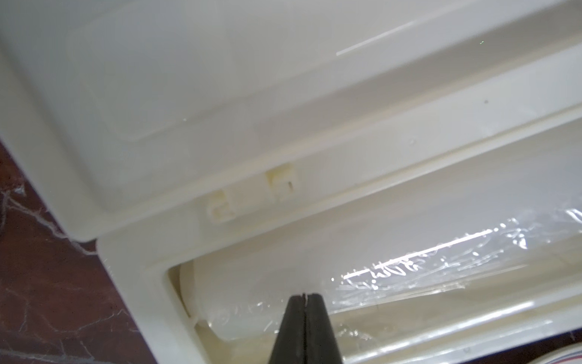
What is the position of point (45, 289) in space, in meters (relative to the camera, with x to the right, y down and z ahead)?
(-0.174, 0.071, 0.196)

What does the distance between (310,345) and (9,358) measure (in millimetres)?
276

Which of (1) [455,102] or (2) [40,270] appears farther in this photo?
(2) [40,270]

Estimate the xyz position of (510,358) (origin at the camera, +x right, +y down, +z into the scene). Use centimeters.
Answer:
(16.3, 12.2, 18.4)

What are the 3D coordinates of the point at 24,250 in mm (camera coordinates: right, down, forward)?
(-182, 43, 188)

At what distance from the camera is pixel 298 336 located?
0.075 m

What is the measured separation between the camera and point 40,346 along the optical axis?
0.211 m

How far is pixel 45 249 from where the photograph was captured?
0.186 metres

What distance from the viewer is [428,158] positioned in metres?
0.081

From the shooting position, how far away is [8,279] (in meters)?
0.196

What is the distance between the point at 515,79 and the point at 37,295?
0.300 meters

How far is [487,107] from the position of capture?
0.074 meters

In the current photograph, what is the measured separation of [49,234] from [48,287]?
0.040 metres

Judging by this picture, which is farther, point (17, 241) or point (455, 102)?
point (17, 241)

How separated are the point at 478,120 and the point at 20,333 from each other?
31.8 centimetres

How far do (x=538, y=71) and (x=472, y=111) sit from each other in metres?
0.022

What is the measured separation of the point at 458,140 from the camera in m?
0.078

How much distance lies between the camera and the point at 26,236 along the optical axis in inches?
7.27

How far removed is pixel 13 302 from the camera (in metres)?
0.201

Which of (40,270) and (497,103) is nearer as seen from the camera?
(497,103)

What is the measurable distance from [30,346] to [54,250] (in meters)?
0.084
